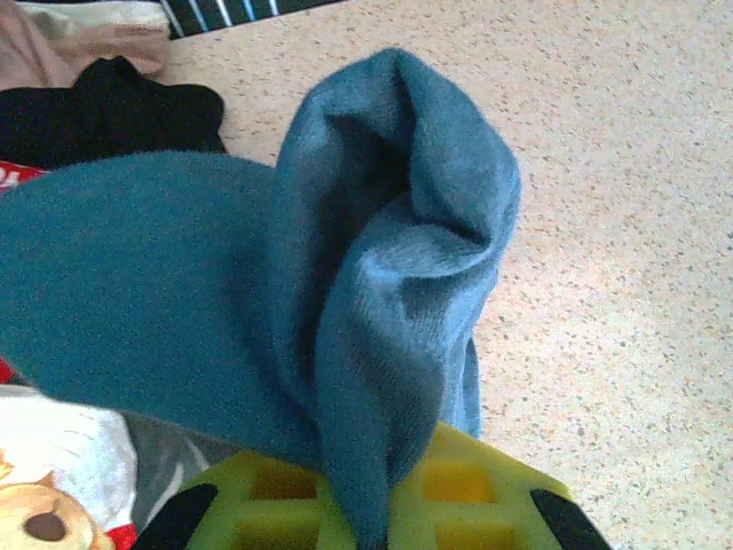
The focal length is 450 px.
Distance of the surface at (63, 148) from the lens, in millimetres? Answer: That's 227 mm.
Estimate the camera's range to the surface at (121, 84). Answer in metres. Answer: Depth: 0.248 m.
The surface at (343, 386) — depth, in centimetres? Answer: 6.1 cm, roughly.
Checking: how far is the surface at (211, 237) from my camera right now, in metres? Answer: It's roughly 0.080 m from the lens.
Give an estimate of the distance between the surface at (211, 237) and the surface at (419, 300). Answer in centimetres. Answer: roughly 4.0 cm
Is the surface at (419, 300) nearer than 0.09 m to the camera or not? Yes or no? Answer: Yes
